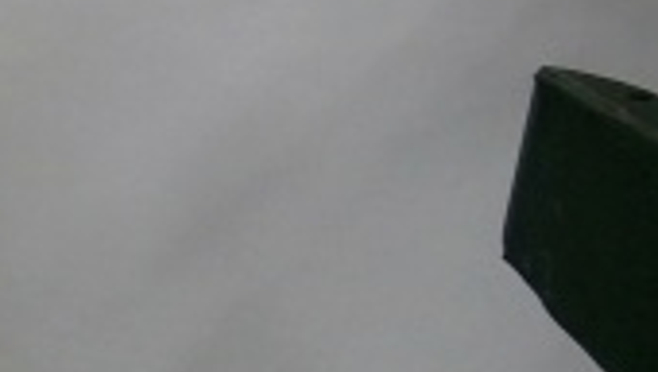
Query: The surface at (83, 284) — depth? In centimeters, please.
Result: From where the picture was taken, the surface at (83, 284) is about 17.9 cm away.
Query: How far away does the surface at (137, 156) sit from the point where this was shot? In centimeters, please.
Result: The surface at (137, 156) lies at roughly 19.9 cm from the camera.
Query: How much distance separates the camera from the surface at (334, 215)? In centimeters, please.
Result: Measured from the camera, the surface at (334, 215) is 20.3 cm away.
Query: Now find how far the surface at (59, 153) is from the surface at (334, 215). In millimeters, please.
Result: A straight line from the surface at (334, 215) to the surface at (59, 153) would be 67 mm long.
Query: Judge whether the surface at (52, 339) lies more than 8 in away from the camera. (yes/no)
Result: no
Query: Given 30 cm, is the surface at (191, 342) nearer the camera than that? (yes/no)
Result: yes
